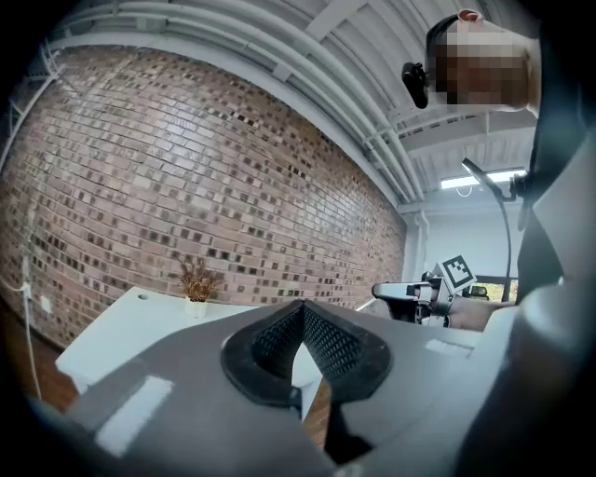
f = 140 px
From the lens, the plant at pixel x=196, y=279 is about 0.5 m away.
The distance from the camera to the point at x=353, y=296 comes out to 1.5 m.
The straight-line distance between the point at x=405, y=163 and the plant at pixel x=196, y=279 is 2.3 m.
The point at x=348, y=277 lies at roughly 1.4 m from the camera.
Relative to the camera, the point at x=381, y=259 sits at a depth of 1.9 m.
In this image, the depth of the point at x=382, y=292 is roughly 0.2 m.
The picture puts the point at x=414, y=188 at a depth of 1.9 m.
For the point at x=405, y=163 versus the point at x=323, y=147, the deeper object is the point at x=405, y=163.
